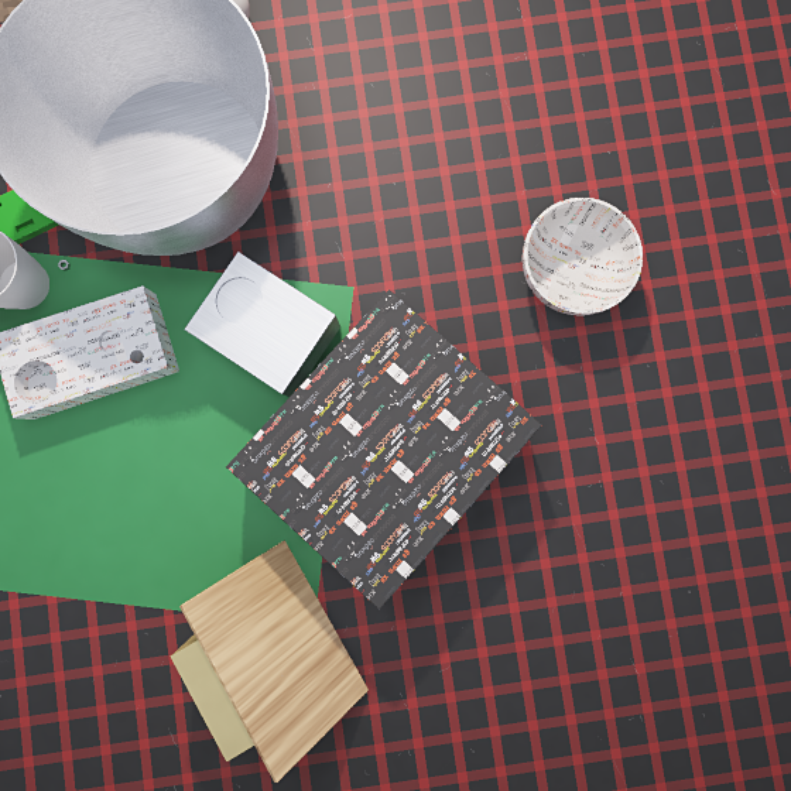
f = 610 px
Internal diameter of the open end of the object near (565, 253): 0.107 metres
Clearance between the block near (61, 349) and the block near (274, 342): 0.032 metres
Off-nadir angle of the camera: 5°
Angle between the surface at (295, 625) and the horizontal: 45°
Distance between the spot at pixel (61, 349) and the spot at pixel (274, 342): 0.213 metres
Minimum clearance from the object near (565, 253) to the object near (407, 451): 0.097 metres
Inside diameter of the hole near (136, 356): 0.014 metres
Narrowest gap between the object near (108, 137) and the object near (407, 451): 0.147 metres
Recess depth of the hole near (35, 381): 0.023 metres
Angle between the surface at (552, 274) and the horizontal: 1°
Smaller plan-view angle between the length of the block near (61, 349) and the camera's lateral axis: 19°
